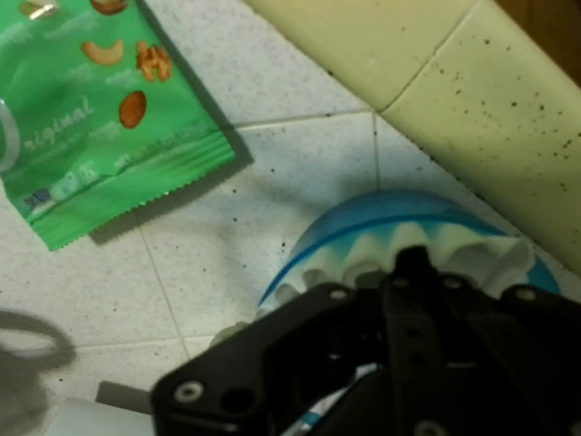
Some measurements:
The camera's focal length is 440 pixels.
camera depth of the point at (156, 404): 82 millimeters.
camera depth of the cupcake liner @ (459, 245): 140 millimeters.
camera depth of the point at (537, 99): 159 millimeters.
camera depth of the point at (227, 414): 88 millimeters.
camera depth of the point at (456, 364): 97 millimeters.
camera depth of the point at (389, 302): 115 millimeters.
